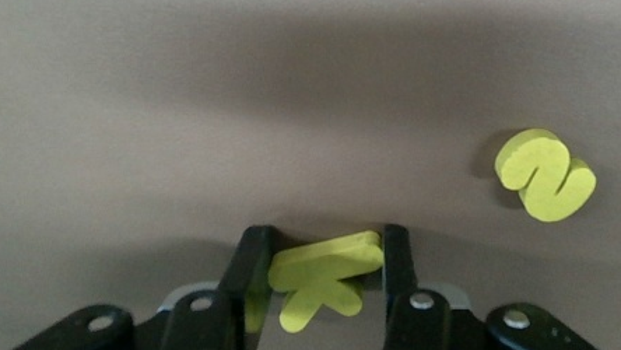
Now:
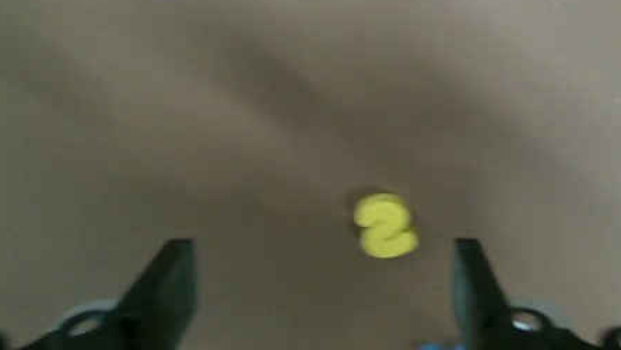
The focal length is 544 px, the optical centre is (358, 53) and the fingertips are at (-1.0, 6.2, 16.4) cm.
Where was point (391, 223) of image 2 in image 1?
[548, 167]
